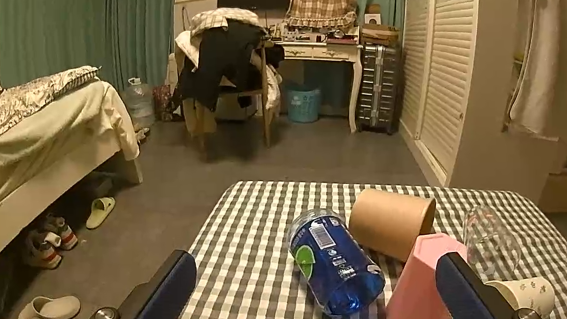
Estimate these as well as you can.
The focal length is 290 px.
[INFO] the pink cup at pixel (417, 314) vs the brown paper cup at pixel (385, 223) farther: brown paper cup
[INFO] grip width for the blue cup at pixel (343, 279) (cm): 6.1
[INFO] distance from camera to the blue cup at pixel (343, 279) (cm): 24.5
